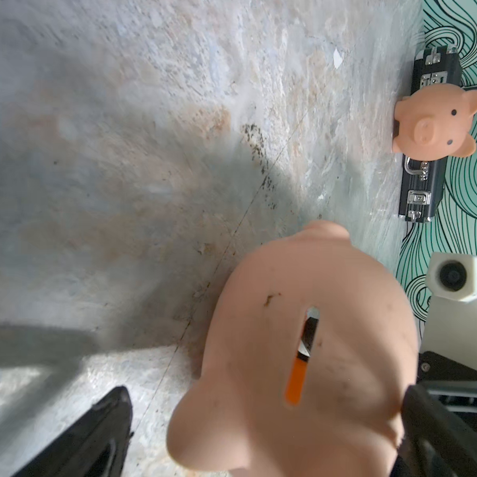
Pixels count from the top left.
Aiming the end effector at the pink pig requires, in the camera image, a move up.
To line the gripper up with the pink pig, it needs to move 245 millimetres right.
The gripper's remaining advance to be level with the pink pig is 355 millimetres.
